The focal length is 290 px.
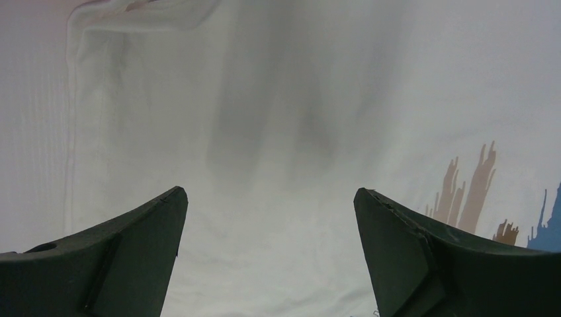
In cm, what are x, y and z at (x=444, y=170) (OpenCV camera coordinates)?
(10.6, 0.8, 18.4)

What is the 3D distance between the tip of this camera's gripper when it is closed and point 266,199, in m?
0.04

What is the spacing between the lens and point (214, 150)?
173 mm

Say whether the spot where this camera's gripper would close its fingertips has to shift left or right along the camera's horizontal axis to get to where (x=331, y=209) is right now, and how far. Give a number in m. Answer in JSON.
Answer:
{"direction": "right", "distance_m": 0.038}

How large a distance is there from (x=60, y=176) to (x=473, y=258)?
0.700 feet

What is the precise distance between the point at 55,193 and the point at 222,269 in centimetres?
12.2

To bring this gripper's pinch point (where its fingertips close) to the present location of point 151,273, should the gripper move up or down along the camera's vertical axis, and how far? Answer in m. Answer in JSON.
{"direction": "down", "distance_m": 0.023}

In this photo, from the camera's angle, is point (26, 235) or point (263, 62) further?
point (26, 235)

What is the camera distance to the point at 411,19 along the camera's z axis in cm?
14.6

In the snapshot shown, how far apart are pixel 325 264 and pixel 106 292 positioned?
0.16 metres

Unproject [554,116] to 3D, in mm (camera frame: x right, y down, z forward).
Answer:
(165, -26, 171)

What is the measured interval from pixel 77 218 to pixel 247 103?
141 millimetres

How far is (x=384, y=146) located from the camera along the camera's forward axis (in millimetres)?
175

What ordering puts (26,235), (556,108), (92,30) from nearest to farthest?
1. (92,30)
2. (556,108)
3. (26,235)

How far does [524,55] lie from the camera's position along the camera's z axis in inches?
6.12

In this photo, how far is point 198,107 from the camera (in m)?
0.16

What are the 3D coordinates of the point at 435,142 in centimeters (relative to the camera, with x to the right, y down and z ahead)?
(9.6, -1.0, 17.5)

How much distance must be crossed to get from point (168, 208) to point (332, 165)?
0.331ft

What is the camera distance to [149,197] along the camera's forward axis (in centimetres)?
18.5

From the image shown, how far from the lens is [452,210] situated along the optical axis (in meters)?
0.20

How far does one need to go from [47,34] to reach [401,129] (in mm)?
198

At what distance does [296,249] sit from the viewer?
20.6 cm

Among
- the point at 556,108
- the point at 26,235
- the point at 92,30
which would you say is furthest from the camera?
the point at 26,235

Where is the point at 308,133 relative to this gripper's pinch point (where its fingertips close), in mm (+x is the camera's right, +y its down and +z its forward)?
(20, -33, 21)

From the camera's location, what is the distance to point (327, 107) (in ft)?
0.54

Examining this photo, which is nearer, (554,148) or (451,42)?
(451,42)

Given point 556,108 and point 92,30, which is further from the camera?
point 556,108
